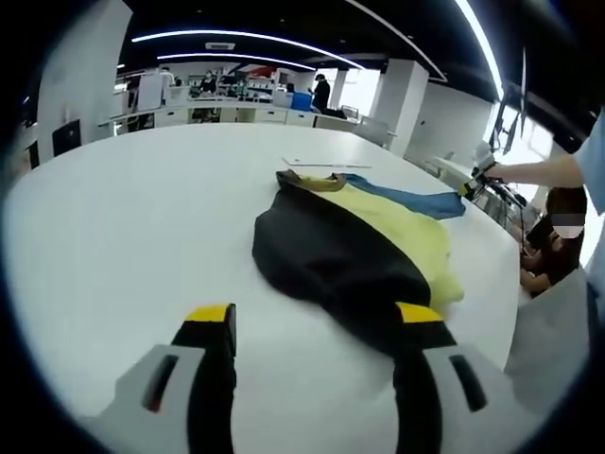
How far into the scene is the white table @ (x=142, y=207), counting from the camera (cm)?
About 22.1 cm.

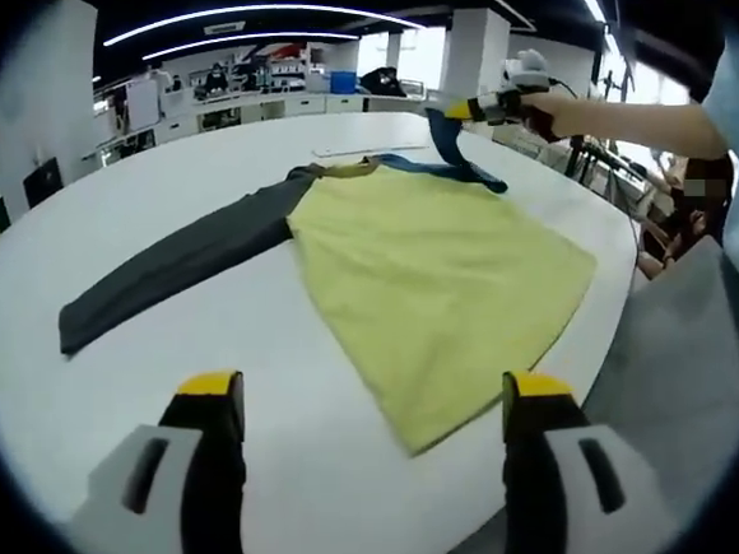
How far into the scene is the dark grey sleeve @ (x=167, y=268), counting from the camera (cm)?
About 22.3 cm.

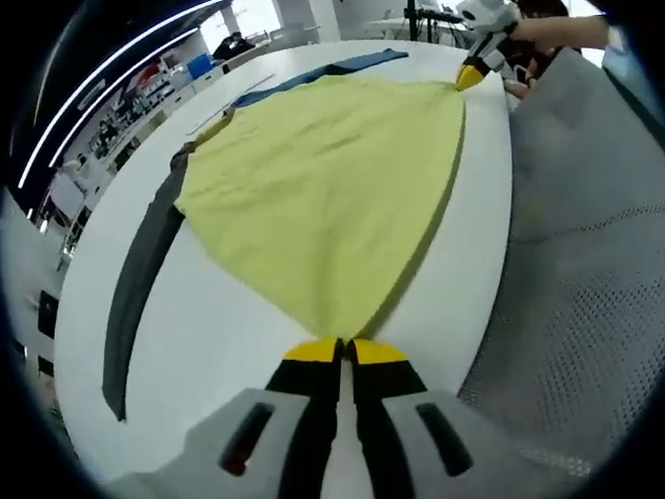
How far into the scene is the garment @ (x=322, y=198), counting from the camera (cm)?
About 17.5 cm.

